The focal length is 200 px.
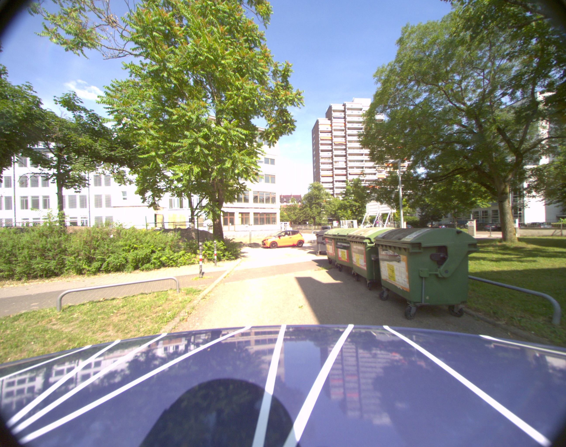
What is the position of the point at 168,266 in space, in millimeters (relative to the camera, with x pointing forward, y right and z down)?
(7916, -4625, 1630)

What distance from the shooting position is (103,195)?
127ft

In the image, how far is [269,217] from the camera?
45103 millimetres

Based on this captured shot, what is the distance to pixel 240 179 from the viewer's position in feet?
22.0

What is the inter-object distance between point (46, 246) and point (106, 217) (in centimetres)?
4211

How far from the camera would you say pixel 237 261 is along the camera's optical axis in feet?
31.9

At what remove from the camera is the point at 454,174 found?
1400 cm

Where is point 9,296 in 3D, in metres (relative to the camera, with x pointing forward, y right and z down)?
(5.35, -7.38, 1.91)

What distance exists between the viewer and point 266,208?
130 ft

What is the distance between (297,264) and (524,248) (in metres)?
11.6

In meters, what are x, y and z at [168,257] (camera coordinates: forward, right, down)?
(8.09, -4.71, 1.27)

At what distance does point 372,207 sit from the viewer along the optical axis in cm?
3242

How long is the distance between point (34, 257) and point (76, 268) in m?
1.17

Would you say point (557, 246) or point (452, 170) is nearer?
point (557, 246)

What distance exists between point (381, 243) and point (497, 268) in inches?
206

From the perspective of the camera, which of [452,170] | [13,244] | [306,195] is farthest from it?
[306,195]

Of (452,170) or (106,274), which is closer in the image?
(106,274)

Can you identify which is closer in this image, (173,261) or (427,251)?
(427,251)

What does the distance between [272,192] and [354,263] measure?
36264 mm

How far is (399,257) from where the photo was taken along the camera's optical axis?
126 inches

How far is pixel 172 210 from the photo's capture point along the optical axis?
130 feet

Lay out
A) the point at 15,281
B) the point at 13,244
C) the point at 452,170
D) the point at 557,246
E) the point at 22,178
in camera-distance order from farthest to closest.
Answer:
1. the point at 452,170
2. the point at 557,246
3. the point at 22,178
4. the point at 13,244
5. the point at 15,281

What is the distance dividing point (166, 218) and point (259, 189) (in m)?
19.4
